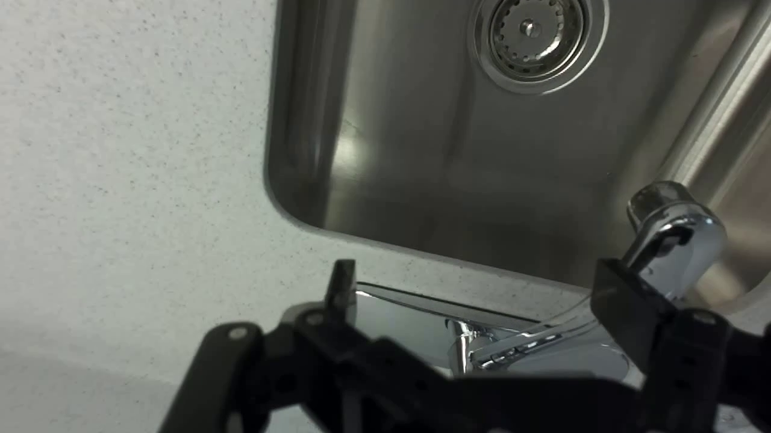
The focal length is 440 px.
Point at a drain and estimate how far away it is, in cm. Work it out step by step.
Pixel: (533, 36)
Endpoints: (470, 46), (600, 46)
Size in the image = 600 − 470 = 130 px
Real size ≈ 11.6 cm
Depth = focal length × real size ÷ size in the image = 440 × 11.6 ÷ 130 = 39.3 cm
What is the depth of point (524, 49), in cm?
41.7
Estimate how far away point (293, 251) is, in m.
0.343
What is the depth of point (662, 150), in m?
0.431
